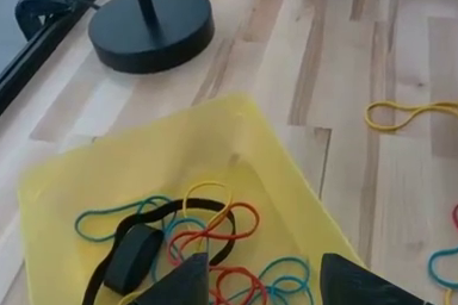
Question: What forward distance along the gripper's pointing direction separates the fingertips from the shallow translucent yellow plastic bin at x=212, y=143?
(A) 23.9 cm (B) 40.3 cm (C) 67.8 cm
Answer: A

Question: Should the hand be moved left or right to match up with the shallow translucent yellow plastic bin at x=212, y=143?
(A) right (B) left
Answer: B

